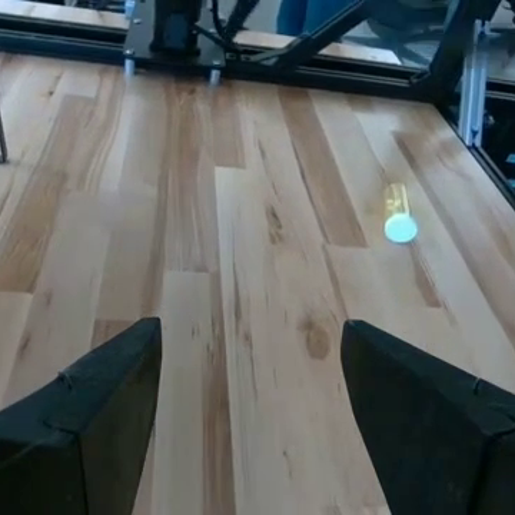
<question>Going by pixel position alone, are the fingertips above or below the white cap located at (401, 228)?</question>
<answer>below</answer>
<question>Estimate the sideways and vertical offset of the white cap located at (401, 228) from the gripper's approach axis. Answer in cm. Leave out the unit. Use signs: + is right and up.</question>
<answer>(16.0, -6.3)</answer>
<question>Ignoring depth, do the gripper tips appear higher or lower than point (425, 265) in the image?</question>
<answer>lower</answer>
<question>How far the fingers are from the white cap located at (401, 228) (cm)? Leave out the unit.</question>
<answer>36.3</answer>
